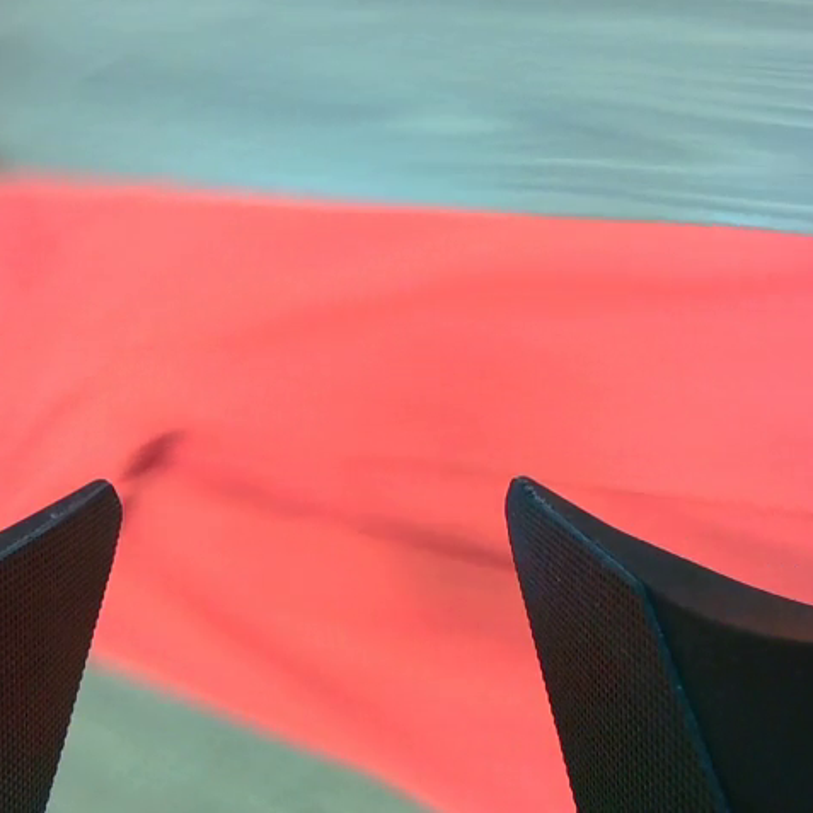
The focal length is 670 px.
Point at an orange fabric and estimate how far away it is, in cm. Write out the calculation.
Pixel: (314, 391)
Endpoints: (291, 738), (368, 208)
Size in pixels = √((368 - 291)² + (738 - 208)²) = 536 px
True size ≈ 21.8 cm
Depth = focal length × true size / size in pixels = 670 × 21.8 / 536 = 27.2 cm
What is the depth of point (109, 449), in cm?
30.5
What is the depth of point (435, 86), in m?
0.250
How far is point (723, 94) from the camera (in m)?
0.218
